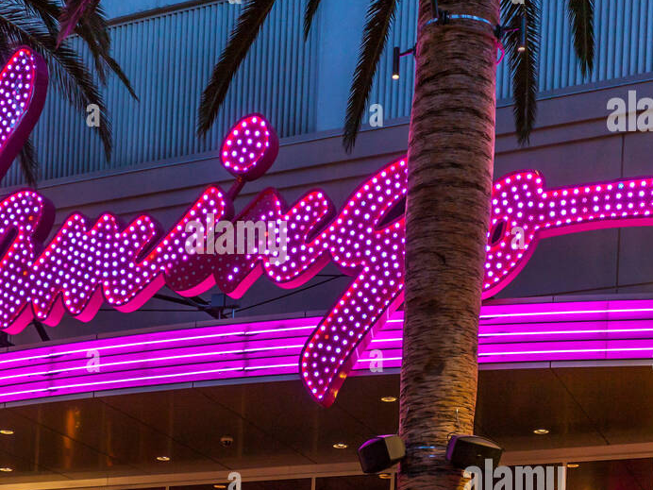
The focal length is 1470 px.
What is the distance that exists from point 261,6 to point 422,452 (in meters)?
6.56

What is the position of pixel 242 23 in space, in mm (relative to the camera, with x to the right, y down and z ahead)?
(-922, -2416, 16089)

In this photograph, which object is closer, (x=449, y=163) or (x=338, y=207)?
(x=449, y=163)

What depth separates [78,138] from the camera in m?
24.3

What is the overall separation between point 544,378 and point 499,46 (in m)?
4.05

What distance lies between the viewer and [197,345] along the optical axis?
16.2 meters

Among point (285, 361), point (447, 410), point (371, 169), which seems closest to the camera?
point (447, 410)

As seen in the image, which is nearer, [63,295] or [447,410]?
[447,410]

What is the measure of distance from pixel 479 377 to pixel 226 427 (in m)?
4.32

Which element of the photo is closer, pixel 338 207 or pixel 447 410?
pixel 447 410

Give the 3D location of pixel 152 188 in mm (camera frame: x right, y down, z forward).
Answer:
(-2582, -842, 21771)

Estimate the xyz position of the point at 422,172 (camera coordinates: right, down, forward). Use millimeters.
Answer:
(739, -562, 11492)

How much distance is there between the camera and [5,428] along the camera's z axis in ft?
60.9

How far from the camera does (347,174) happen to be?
20228 mm

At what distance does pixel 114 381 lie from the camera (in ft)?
54.3

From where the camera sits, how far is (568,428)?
688 inches

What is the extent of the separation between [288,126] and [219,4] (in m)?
2.63

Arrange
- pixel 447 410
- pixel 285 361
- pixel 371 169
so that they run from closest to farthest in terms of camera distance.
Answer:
pixel 447 410
pixel 285 361
pixel 371 169

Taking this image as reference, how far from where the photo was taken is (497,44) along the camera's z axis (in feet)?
39.6

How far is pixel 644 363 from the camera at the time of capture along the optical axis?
14314 millimetres

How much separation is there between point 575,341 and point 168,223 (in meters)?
8.63

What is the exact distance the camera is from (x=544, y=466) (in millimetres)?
18054

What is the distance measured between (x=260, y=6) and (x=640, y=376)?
5.47 meters
